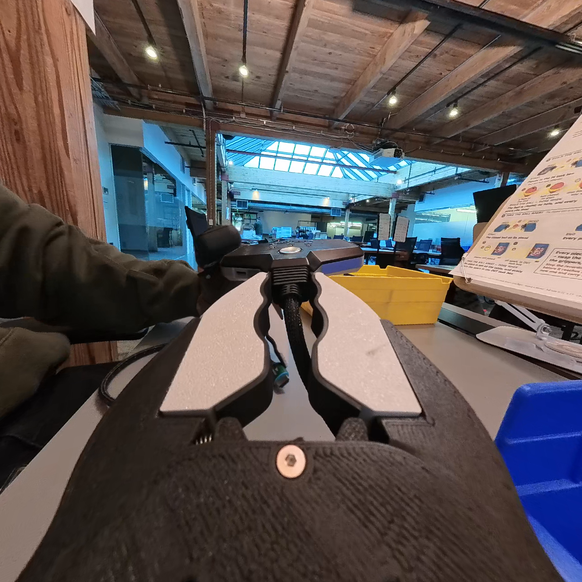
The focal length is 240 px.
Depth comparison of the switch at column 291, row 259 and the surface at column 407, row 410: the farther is the switch at column 291, row 259.
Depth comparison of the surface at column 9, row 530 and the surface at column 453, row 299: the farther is the surface at column 453, row 299.
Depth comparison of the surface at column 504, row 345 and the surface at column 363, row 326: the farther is the surface at column 504, row 345.
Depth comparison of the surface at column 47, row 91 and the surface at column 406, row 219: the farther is the surface at column 406, row 219.
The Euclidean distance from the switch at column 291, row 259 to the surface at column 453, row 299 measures 285 centimeters.
